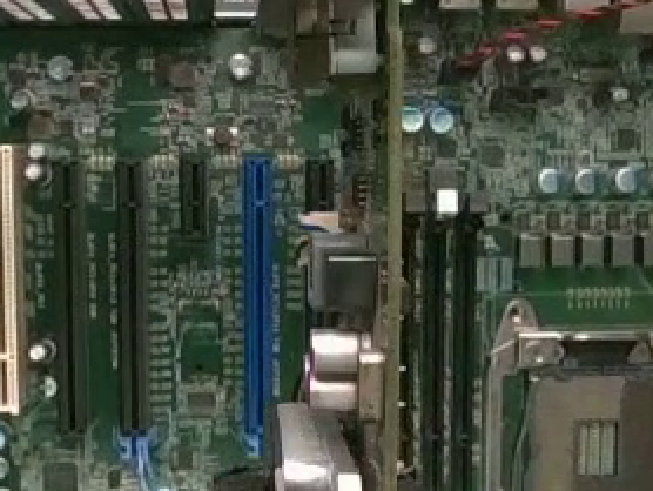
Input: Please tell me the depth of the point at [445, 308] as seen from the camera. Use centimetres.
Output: 31.3 cm
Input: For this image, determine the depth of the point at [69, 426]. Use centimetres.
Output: 29.9 cm
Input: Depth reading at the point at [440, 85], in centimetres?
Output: 30.7 cm
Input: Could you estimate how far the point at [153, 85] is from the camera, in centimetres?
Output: 29.7 cm
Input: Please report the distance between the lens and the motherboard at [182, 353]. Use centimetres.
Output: 30.5 cm
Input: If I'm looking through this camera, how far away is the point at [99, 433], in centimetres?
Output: 30.4 cm
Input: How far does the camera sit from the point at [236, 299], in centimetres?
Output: 30.6 cm
